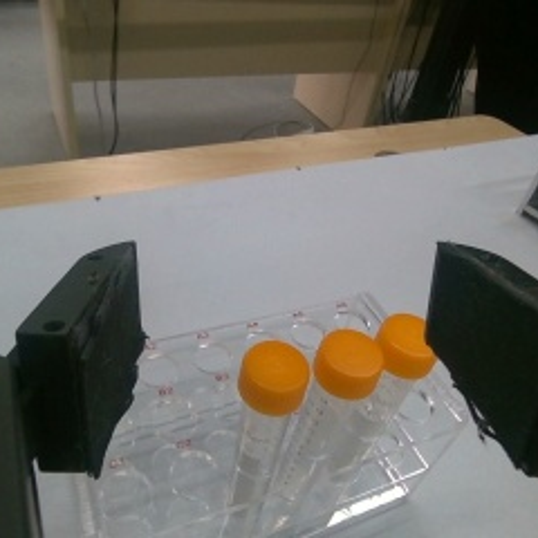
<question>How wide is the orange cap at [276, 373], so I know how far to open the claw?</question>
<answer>2.0 cm</answer>
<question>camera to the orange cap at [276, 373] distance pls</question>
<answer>14.4 cm</answer>
